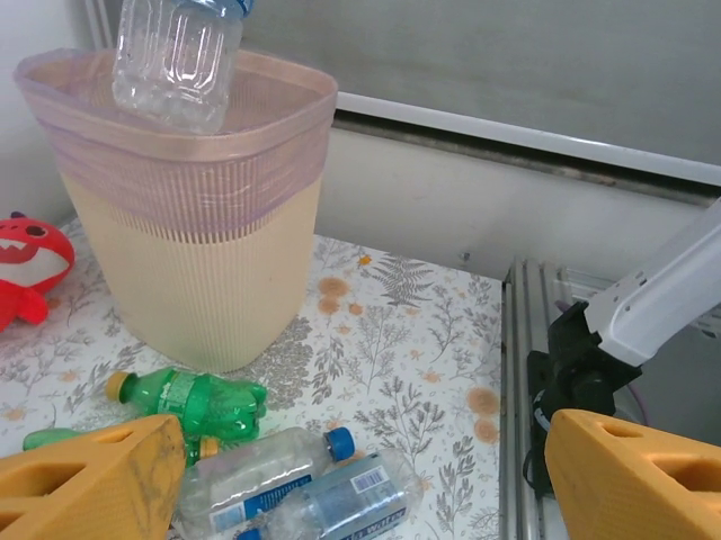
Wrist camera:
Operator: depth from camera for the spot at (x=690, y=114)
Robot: 62.4 centimeters
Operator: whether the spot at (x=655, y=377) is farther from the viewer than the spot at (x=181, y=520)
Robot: Yep
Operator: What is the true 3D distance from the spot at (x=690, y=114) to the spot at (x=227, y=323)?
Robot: 69.0 centimeters
